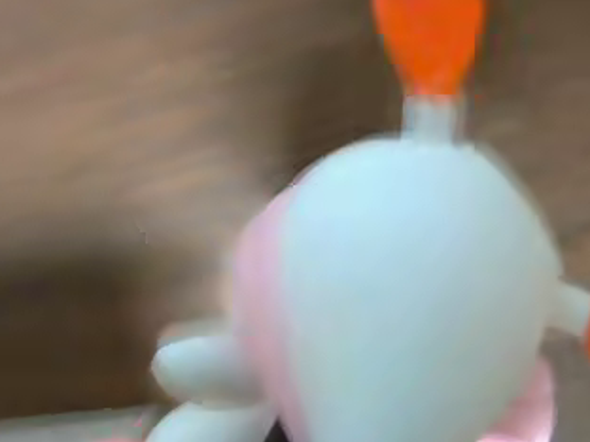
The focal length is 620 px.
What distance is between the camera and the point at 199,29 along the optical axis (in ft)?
0.655

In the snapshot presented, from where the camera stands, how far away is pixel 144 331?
0.721 ft

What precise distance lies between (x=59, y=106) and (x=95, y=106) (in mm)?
12

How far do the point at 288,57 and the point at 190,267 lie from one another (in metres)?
0.078

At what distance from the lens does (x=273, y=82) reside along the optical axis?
20.0 cm

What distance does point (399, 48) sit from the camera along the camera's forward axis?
0.193 metres

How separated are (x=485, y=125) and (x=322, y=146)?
54 mm

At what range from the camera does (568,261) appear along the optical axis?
0.651 feet

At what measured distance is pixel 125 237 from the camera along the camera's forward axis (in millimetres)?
215

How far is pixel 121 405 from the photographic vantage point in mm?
226

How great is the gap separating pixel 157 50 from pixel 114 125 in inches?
1.15

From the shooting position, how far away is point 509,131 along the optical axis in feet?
0.634

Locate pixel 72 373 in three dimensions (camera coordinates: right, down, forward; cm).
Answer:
(-7.7, 5.3, 22.5)

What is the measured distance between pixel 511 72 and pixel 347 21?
0.182ft

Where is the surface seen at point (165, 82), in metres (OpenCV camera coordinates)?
(-0.042, -0.046, 0.204)

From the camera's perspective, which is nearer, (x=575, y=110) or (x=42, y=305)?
(x=575, y=110)

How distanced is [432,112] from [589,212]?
0.203 feet

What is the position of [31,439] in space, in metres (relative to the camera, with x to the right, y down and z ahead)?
(-0.094, 0.078, 0.232)

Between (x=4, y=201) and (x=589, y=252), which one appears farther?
(x=4, y=201)

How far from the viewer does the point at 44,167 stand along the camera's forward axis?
21.4 centimetres

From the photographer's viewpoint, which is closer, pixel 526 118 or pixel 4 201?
pixel 526 118
